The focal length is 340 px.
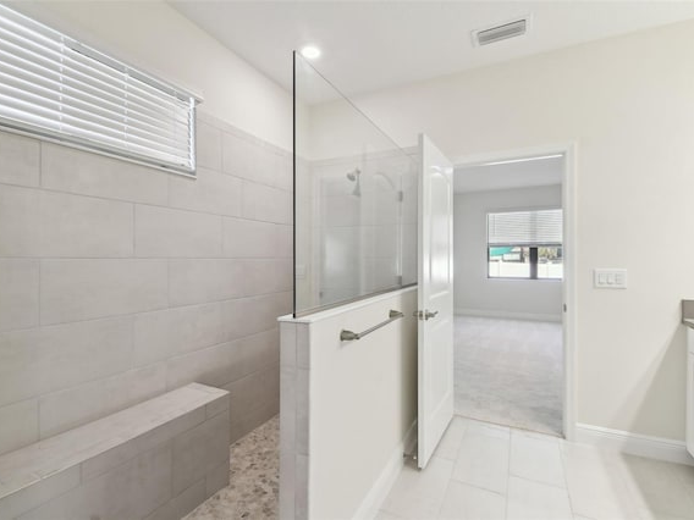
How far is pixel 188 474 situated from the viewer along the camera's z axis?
170cm

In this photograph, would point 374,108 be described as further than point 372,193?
Yes

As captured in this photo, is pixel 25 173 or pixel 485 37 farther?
pixel 485 37

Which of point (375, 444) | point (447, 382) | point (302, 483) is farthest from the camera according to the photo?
point (447, 382)

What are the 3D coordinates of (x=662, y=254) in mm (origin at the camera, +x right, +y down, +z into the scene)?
(1976, -35, 2120)

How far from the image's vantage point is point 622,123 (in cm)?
220

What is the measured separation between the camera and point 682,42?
6.78 ft

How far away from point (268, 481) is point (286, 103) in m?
2.78

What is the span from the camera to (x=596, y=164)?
7.42 ft

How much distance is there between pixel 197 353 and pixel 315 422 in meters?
1.18

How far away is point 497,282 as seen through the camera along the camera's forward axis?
22.8ft

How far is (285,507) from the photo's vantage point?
1.27 m

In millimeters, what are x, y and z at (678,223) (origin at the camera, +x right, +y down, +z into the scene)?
(2045, -223, 2087)

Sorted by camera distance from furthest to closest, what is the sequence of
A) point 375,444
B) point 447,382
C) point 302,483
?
point 447,382 > point 375,444 > point 302,483

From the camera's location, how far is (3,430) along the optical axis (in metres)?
1.35

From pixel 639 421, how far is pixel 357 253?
84.8 inches

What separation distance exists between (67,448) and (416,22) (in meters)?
2.78

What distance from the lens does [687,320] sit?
6.71 feet

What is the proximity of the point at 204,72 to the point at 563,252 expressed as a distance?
2.69 m

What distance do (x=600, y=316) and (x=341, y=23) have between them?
253 cm

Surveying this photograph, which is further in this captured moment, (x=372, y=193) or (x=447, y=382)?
(x=447, y=382)

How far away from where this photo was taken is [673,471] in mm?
1989

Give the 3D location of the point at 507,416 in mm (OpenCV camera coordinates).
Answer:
(1260, 1229, 2679)
